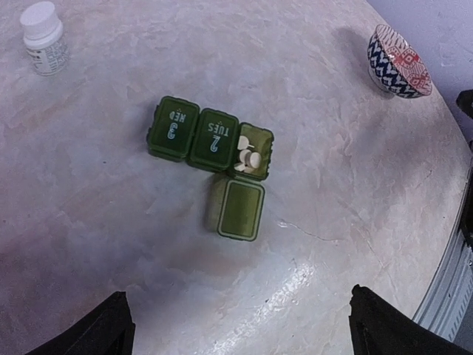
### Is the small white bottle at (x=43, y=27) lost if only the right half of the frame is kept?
yes

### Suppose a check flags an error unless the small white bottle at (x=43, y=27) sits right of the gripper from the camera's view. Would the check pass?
no

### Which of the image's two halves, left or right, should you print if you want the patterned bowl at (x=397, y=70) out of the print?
left

